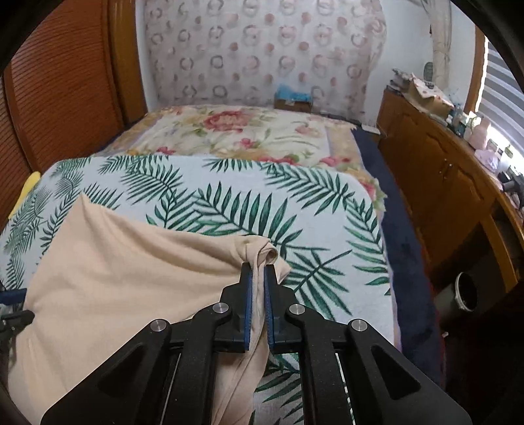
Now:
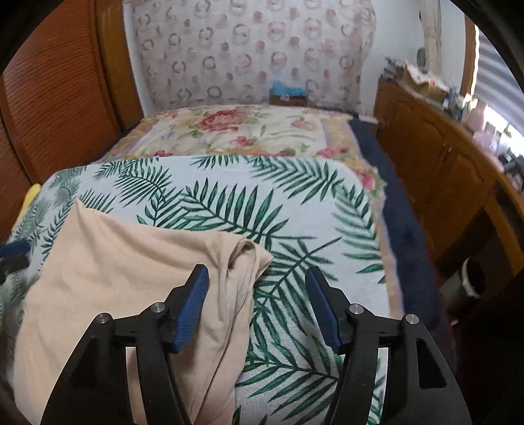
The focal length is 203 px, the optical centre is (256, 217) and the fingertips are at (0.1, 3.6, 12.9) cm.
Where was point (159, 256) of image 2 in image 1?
[174, 259]
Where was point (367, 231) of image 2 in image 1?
[376, 245]
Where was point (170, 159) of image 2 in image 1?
[180, 159]
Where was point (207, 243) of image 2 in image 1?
[231, 247]
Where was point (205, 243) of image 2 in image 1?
[228, 248]
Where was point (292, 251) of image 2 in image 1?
[306, 261]
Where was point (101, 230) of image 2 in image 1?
[107, 227]
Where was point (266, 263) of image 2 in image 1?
[286, 272]
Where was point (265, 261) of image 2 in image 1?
[285, 270]
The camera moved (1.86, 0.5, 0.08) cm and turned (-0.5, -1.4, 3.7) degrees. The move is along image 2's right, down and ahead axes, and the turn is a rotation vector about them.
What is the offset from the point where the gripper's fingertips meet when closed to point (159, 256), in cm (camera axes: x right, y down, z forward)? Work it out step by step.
Same point in image 1: (174, 259)
Lens distortion: too large to triangulate
Depth ≈ 13.9 cm
Right of the camera ≈ -7.3 cm
Down from the camera ≈ 3.0 cm
From the fingertips = (right, down, depth) - fingertips = (-7.3, 3.0, 13.9) - (0.1, 3.6, 12.9) = (-7.4, -0.6, 1.0) cm
If I closed now, would that point be between the fingertips? no
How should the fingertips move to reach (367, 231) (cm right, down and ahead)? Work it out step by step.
Same point in image 1: (376, 245)
Lens distortion: too large to triangulate
Depth ≈ 16.6 cm
Right of the camera ≈ 10.2 cm
Down from the camera ≈ 1.3 cm
From the fingertips = (right, down, depth) - fingertips = (10.2, 1.3, 16.6) - (0.1, 3.6, 12.9) = (10.1, -2.3, 3.7) cm
If I closed now, would that point be between the fingertips? no
